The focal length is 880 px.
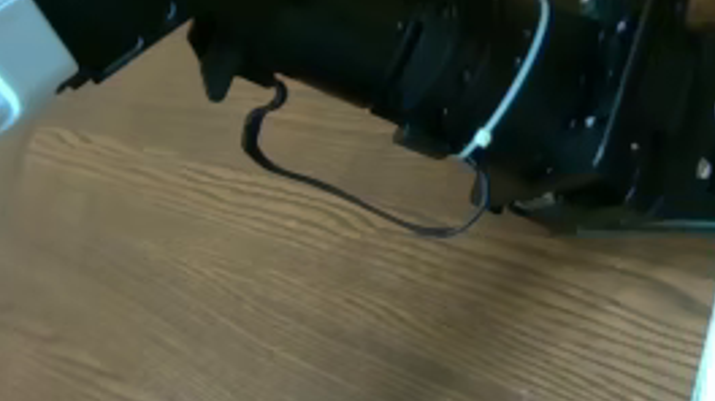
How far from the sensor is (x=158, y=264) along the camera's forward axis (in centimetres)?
65.5

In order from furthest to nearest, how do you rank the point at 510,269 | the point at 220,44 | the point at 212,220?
the point at 212,220 > the point at 510,269 > the point at 220,44

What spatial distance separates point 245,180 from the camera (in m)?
0.606

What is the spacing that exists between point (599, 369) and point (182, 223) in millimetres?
362

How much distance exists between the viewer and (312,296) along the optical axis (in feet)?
1.715

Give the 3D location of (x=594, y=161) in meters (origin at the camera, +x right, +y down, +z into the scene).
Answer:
(0.070, -0.012, 0.255)

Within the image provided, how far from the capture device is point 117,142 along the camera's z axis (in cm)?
75.7

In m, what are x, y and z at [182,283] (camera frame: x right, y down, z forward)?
(-0.119, 0.058, 0.625)

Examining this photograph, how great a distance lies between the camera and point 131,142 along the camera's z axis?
0.737m

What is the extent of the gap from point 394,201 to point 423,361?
9.6 centimetres

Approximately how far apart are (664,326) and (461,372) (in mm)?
108

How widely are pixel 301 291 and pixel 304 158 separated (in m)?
0.088

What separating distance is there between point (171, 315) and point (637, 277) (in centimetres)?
35.4

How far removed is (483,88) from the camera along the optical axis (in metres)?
0.259

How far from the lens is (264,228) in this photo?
1.887 ft

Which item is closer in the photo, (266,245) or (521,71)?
(521,71)

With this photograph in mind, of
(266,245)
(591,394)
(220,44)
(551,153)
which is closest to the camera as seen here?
(220,44)

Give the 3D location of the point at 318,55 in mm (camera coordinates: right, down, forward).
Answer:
(-11, -42, 256)

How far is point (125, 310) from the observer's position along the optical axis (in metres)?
0.667

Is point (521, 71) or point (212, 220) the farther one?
point (212, 220)

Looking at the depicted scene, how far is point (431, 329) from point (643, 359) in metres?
0.120

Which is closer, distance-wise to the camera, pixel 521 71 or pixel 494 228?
pixel 521 71

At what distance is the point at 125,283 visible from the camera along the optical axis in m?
0.679
